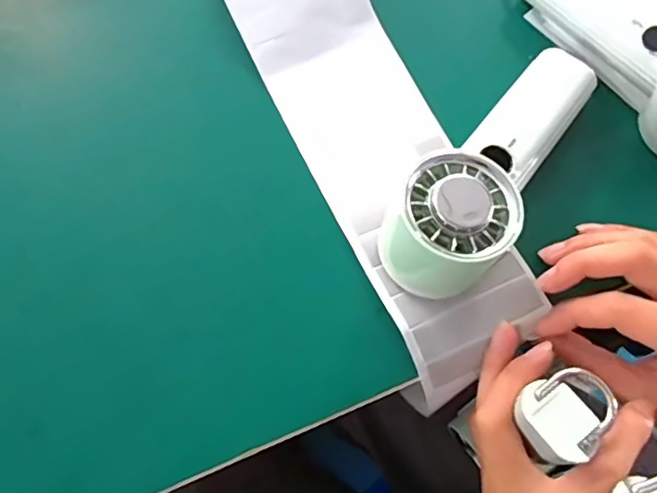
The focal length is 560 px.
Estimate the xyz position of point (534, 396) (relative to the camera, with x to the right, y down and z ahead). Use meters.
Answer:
(0.103, 0.074, 0.283)

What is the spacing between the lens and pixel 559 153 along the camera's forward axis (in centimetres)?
34.3

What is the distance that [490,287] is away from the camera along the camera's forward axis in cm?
33.7

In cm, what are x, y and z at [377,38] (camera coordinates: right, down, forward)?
(3.3, -14.1, 37.2)

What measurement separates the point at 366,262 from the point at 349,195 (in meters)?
0.044

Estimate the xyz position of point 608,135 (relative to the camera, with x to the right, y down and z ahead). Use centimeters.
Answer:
(17.9, -7.2, 35.7)

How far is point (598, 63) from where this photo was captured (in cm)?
36.5

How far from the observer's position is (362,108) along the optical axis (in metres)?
0.366

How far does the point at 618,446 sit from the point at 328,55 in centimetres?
28.3

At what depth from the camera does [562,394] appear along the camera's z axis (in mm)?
278

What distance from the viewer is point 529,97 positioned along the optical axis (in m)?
0.334

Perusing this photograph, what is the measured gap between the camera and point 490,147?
0.313 m

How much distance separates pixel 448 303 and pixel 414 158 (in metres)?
0.094

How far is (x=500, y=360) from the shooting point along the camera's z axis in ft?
1.019

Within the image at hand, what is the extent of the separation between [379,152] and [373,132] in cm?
1.5

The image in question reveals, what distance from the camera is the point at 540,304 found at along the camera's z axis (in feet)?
1.082

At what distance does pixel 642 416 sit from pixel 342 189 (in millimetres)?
203
